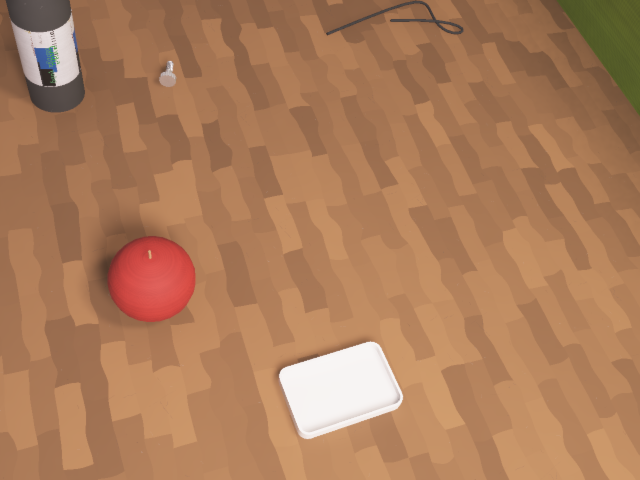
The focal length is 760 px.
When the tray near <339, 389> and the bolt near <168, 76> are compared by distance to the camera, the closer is the tray.
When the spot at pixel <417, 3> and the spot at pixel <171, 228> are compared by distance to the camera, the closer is the spot at pixel <171, 228>.
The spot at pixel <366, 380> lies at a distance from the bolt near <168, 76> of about 0.422 m.
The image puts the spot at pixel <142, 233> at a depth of 0.779 m.
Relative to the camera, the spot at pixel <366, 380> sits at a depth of 0.717 m.
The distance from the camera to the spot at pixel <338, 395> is 0.705 m.
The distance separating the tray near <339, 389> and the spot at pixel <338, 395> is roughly 0.006 m.
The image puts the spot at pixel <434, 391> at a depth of 0.724 m.
